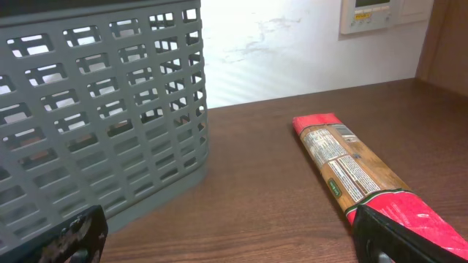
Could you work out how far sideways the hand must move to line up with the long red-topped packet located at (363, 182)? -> right: 15.9 cm
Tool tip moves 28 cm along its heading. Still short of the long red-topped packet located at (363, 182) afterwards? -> no
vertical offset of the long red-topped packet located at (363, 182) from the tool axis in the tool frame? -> down: 10.5 cm
